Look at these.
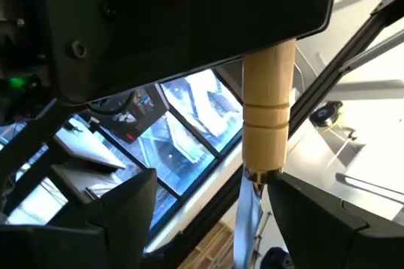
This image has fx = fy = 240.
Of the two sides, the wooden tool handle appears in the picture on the right.
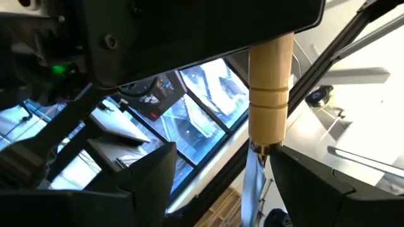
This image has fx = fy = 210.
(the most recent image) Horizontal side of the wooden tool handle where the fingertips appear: left
